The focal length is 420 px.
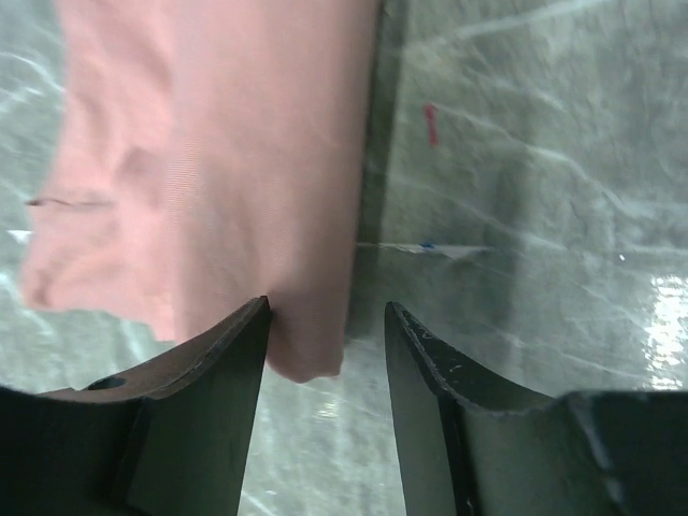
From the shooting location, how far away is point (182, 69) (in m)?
0.160

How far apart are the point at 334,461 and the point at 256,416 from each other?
1.80 inches

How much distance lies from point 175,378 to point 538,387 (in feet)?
0.415

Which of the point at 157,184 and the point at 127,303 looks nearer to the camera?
the point at 157,184

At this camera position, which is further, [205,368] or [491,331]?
[491,331]

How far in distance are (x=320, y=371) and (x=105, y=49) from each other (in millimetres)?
210

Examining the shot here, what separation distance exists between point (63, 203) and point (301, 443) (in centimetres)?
19.4

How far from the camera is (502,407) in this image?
63mm

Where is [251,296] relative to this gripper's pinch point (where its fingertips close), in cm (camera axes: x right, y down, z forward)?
(-2.9, -0.4, 1.3)

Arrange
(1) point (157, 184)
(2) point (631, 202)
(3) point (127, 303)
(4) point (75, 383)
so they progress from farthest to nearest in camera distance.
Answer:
(4) point (75, 383), (3) point (127, 303), (1) point (157, 184), (2) point (631, 202)

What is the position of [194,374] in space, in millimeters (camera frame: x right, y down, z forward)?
(-29, 22, 82)

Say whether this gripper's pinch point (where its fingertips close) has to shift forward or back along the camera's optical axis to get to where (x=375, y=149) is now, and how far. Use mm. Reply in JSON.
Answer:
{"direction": "forward", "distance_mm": 22}

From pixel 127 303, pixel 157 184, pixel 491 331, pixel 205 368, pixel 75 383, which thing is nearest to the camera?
pixel 205 368

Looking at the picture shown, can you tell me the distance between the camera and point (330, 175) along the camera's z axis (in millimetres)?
152

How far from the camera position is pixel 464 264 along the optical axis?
0.159 meters

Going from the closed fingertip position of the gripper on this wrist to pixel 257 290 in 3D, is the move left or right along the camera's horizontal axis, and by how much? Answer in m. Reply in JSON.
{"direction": "left", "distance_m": 0.027}

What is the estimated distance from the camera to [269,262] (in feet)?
0.512

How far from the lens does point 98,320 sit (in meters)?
0.259

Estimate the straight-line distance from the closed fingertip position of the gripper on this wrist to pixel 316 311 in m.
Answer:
0.008

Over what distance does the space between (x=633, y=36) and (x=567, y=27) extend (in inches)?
0.77

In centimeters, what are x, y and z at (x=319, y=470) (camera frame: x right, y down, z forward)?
(-1.1, 9.7, 19.4)

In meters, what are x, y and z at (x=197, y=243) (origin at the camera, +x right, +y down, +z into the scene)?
(-0.058, -0.007, 0.168)

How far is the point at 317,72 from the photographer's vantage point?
146 millimetres

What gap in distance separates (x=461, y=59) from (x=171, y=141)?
4.55 inches

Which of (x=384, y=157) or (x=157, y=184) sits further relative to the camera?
(x=157, y=184)

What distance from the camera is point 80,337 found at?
26.9 centimetres

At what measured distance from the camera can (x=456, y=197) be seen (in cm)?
15.8
